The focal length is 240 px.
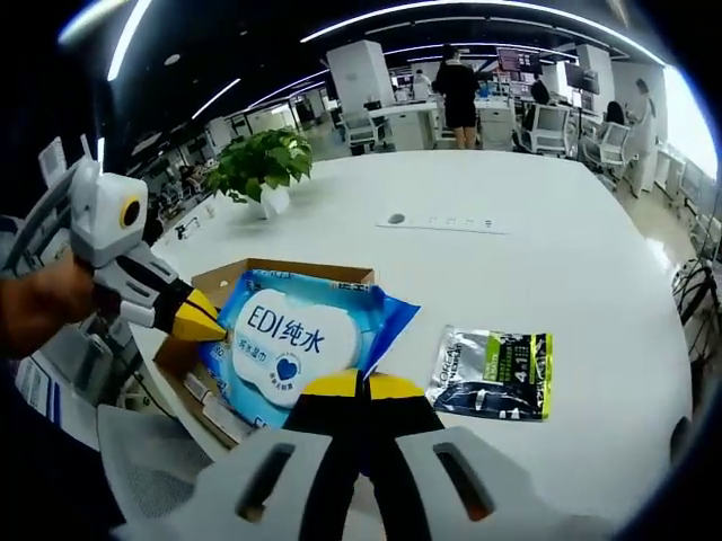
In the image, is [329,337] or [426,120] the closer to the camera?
[329,337]

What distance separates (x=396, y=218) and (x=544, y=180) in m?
0.506

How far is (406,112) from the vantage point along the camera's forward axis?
2559mm

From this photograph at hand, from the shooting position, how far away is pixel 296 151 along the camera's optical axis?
0.678 meters

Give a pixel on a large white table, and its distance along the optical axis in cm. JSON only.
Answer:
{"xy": [508, 259], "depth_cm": 36.6}

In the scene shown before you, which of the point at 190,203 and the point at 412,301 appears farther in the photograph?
the point at 190,203

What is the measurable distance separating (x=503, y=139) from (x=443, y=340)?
9.915 feet

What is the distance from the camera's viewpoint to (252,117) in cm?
517.3

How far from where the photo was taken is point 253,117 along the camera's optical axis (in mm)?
5183

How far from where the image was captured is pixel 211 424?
0.193 m

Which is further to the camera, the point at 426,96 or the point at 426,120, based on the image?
the point at 426,96

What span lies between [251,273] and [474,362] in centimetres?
27.2

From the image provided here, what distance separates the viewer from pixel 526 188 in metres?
0.526

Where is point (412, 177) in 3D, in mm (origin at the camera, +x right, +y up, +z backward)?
(164, 290, -726)

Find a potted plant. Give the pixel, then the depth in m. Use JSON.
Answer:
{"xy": [265, 163], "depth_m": 0.624}

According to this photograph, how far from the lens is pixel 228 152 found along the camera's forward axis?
57.6 cm

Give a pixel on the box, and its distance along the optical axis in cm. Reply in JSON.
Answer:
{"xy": [327, 268], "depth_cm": 40.0}

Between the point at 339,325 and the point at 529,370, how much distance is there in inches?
10.01

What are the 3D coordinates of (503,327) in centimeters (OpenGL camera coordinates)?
(19.6, -8.5, -27.9)

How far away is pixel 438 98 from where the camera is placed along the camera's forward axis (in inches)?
86.42
